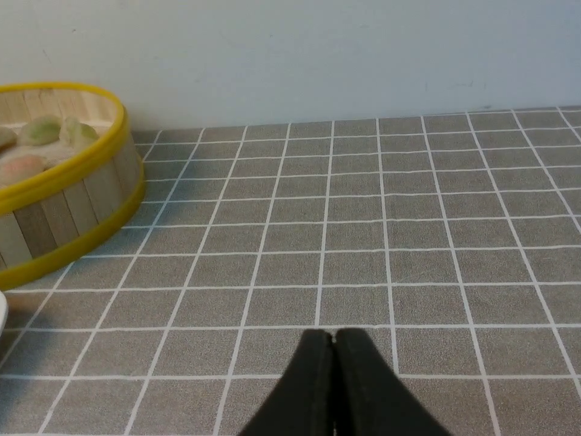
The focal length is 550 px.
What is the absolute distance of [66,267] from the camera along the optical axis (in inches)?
16.92

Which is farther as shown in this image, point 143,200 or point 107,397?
point 143,200

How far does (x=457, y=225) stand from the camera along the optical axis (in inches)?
16.78

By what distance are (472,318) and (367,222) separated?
128 mm

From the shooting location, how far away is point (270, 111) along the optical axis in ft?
2.04

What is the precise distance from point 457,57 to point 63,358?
0.47 m

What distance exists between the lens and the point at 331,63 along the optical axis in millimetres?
588

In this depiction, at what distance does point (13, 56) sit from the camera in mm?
607

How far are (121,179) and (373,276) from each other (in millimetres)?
227

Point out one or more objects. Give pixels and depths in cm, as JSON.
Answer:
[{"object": "basket", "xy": [37, 224], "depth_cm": 40.5}]

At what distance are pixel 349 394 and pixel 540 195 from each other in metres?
0.41

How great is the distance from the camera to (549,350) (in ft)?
1.02

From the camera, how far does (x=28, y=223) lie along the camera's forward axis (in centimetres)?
40.0

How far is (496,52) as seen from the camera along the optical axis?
571mm

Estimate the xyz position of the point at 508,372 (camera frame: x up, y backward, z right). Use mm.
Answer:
(-87, -303, 123)

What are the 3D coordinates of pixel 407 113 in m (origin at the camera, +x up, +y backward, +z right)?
(0.117, -0.615, 0.131)

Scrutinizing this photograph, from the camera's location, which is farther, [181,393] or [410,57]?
[410,57]

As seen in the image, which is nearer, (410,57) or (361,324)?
(361,324)
